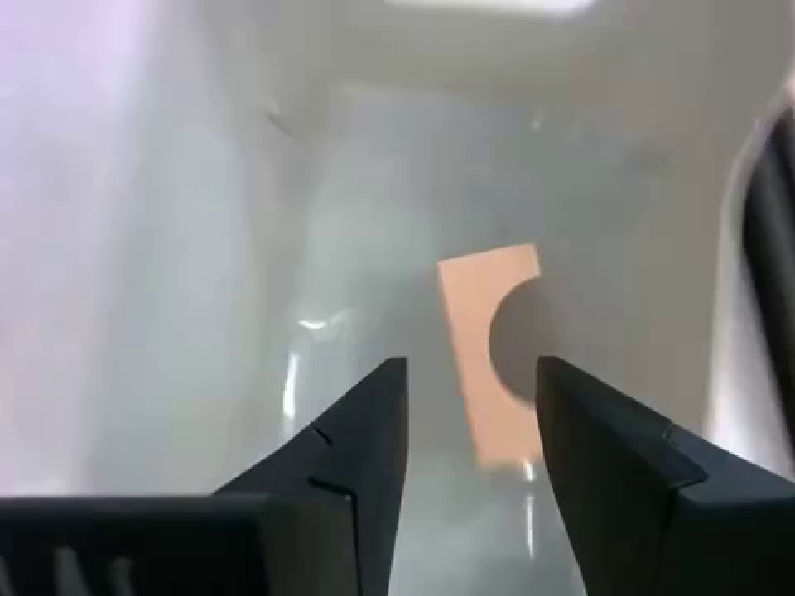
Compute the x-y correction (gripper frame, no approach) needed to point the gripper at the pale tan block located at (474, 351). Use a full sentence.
Aligning the claw with the pale tan block located at (474, 351) in the tool frame takes 3 millimeters to the right and 28 millimeters down.
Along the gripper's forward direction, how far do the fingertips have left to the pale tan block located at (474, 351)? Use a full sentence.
Projected onto the approach axis, the distance from the fingertips to the pale tan block located at (474, 351) comes to 72 millimeters.
